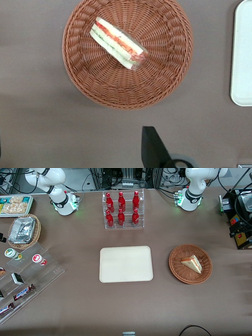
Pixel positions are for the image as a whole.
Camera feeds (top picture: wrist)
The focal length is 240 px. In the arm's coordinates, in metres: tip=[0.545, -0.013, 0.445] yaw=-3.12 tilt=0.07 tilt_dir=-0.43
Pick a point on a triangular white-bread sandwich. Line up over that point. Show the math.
Triangular white-bread sandwich: at (119, 42)
Where the gripper would land: (95, 49)
Gap right in the picture ≈ 0.054 m
Gap up in the picture ≈ 0.027 m
Picture right, in the arm's axes = (cos(yaw), sin(yaw)) = (cos(-3.12), sin(-3.12)) = (-1.000, -0.022)
Picture up, in the arm's axes = (-sin(yaw), cos(yaw)) = (0.022, -1.000)
Move = gap right × picture right + gap up × picture up = 0.054 × (-1.000, -0.022) + 0.027 × (0.022, -1.000) = (-0.053, -0.028) m
New position = tip + move = (0.545, -0.013) + (-0.053, -0.028) = (0.492, -0.041) m
Distance to move = √((-0.053)² + (-0.028)²) = 0.060 m
Already lined up (within 0.02 m)? 0.060 ≥ 0.02, so no
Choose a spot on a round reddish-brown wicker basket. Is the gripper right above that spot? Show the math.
Round reddish-brown wicker basket: at (82, 71)
Where the gripper would land: (95, 49)
Gap right in the picture ≈ -0.031 m
Gap up in the picture ≈ -0.051 m
Picture right, in the arm's axes = (cos(yaw), sin(yaw)) = (cos(-3.12), sin(-3.12)) = (-1.000, -0.022)
Picture up, in the arm's axes = (-sin(yaw), cos(yaw)) = (0.022, -1.000)
Move = gap right × picture right + gap up × picture up = -0.031 × (-1.000, -0.022) + (-0.051) × (0.022, -1.000) = (0.030, 0.052) m
New position = tip + move = (0.545, -0.013) + (0.030, 0.052) = (0.575, 0.039) m
Distance to move = √(0.030² + 0.052²) = 0.060 m
Lined up (within 0.02 m)? 0.060 ≥ 0.02, so no
